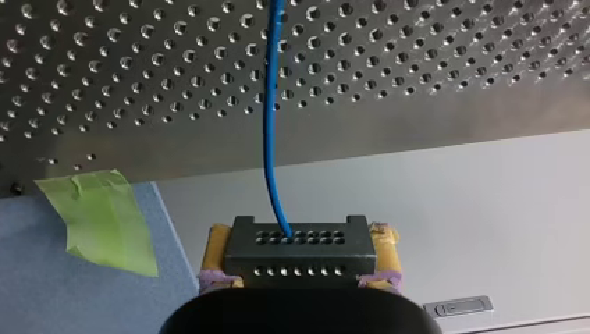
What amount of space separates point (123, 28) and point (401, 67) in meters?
0.182

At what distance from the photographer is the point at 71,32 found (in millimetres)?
249

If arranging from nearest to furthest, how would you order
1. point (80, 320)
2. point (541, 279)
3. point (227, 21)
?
point (227, 21)
point (80, 320)
point (541, 279)

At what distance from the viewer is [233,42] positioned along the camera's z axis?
26.4 cm

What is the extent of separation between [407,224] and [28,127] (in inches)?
16.61

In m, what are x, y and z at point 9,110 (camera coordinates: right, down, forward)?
(-0.196, -0.046, 0.285)

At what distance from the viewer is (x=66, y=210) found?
1.222ft

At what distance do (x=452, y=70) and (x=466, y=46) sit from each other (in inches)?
0.75

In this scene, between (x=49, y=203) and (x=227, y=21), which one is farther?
(x=49, y=203)

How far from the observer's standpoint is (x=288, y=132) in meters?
0.329

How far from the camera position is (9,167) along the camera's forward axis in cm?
32.8

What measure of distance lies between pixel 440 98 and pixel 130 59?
0.730 feet

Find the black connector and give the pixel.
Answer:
[298, 245]

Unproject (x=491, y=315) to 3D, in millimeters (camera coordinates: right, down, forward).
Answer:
(342, 239, 738)

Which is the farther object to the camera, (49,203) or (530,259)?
(530,259)

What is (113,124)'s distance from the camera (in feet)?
1.009

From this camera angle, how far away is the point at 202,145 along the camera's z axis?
1.083 ft

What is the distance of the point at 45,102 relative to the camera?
0.930 feet
